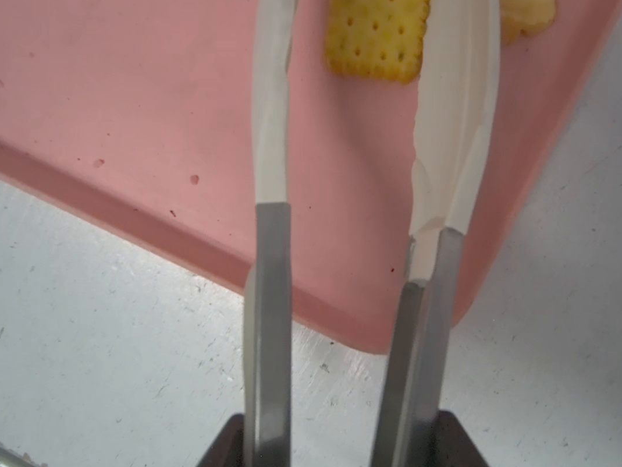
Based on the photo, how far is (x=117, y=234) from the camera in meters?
0.143

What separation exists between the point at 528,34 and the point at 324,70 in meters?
0.070

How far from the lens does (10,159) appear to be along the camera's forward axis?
14.4cm

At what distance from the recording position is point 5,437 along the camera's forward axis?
172mm

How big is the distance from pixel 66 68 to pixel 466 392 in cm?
18.9

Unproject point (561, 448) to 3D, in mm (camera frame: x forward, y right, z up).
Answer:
(161, 101, -80)

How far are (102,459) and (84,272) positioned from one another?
0.075 m

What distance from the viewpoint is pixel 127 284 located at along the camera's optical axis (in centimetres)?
15.5

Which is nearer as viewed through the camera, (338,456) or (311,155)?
(311,155)

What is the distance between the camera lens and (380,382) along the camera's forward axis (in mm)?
156

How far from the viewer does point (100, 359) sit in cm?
16.2

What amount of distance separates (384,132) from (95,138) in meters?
0.107

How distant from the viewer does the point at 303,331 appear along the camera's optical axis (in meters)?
0.153

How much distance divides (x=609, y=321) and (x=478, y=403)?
5.9cm

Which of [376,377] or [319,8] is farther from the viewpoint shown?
[376,377]

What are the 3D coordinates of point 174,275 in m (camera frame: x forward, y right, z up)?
(0.154, -0.053, -0.015)

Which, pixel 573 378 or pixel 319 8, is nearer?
pixel 319 8

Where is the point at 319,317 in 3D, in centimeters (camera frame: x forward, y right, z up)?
(14.3, 0.3, -2.8)

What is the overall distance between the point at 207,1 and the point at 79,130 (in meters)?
0.065

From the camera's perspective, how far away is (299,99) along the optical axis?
138mm

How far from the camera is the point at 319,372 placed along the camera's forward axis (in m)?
0.155
